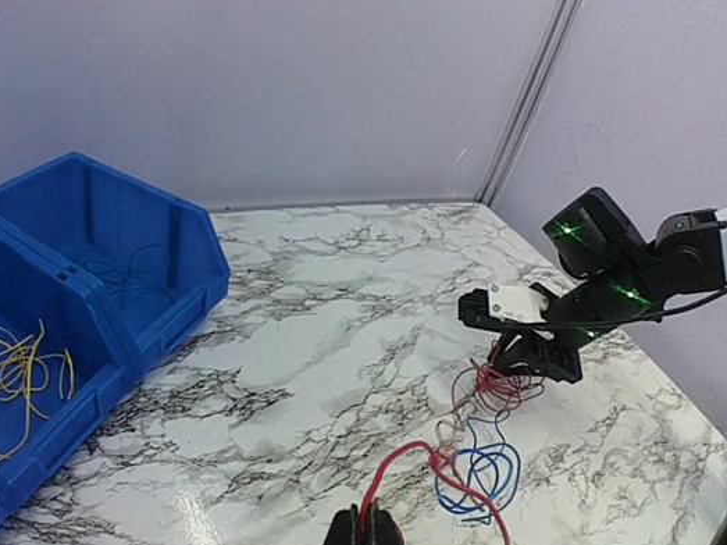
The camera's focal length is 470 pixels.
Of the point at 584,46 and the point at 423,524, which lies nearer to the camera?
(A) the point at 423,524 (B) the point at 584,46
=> (A) the point at 423,524
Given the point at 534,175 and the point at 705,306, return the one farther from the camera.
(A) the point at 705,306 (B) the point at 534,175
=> (B) the point at 534,175
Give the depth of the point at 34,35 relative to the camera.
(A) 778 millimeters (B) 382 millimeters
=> (B) 382 millimeters
